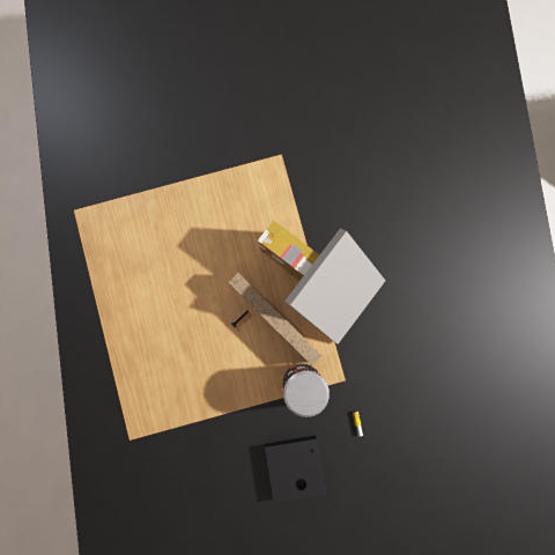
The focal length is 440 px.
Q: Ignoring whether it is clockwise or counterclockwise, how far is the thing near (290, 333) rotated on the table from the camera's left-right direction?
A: 45 deg
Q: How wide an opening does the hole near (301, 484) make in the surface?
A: 0.02 m
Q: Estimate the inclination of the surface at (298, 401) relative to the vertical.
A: 90 deg
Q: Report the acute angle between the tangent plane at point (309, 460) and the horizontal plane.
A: 0 deg
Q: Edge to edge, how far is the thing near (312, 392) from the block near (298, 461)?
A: 0.06 m
